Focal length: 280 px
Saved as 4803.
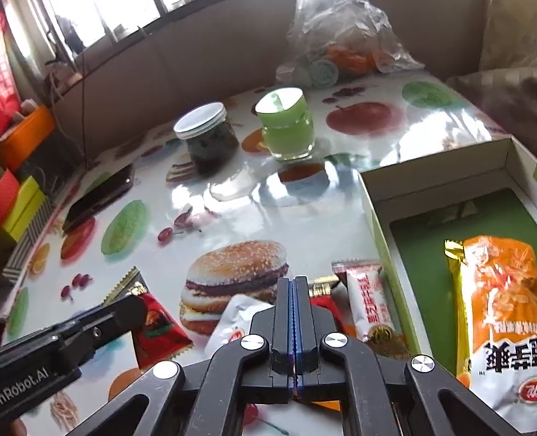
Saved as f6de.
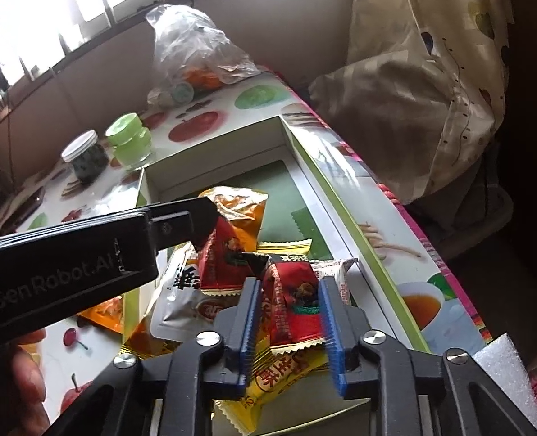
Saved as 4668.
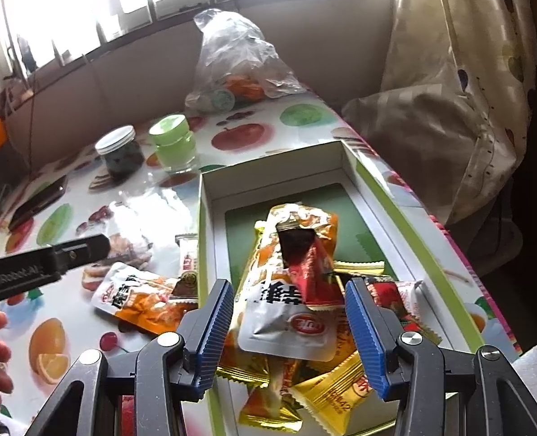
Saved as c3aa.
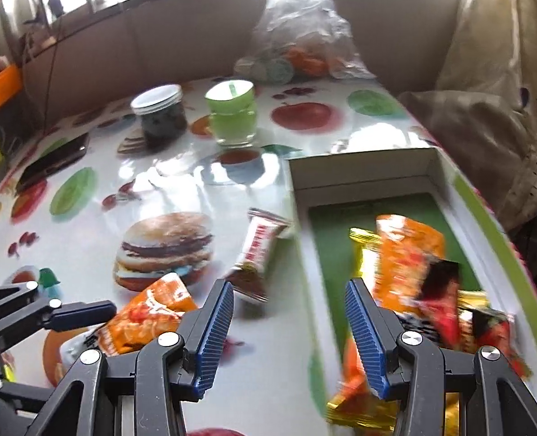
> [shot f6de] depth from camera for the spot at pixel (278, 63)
58.5cm
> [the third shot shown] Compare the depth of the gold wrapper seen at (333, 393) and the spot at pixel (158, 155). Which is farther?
the spot at pixel (158, 155)
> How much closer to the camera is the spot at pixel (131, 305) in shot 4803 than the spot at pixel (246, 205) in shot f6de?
6.1cm
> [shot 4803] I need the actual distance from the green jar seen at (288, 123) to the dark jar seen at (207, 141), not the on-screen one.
11.2cm
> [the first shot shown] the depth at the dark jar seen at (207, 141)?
32.3cm
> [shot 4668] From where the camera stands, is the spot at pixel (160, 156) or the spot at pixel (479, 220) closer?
the spot at pixel (160, 156)
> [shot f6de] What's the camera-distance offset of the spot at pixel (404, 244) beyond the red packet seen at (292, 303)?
4.8cm
